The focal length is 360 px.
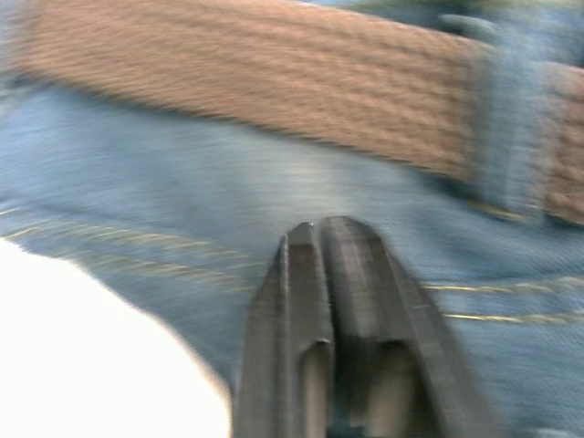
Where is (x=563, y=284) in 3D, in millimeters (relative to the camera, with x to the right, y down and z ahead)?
(64, 16, 82)

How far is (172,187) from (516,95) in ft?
0.29

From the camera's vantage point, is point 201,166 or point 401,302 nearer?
point 401,302

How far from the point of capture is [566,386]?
78mm

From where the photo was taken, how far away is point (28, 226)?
10.4 centimetres

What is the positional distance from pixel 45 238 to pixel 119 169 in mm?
29

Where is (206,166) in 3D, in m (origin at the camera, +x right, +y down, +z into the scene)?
(-0.024, -0.014, 0.100)

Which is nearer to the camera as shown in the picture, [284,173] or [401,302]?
[401,302]

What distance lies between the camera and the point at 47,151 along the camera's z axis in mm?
108

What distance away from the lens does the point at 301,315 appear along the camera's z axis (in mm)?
61

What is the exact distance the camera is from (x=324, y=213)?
95 mm

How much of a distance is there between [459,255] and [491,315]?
0.02 meters

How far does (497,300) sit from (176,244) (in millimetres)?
85

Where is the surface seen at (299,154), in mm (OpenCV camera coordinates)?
(2, -16, 96)

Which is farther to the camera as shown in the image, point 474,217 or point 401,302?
point 474,217

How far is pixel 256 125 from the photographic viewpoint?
95 millimetres

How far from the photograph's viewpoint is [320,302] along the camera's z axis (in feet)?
0.21

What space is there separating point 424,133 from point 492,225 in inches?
1.13

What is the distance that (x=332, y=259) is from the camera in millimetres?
73

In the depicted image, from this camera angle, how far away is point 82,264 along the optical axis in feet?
0.33

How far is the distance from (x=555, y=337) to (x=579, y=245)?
0.02 meters
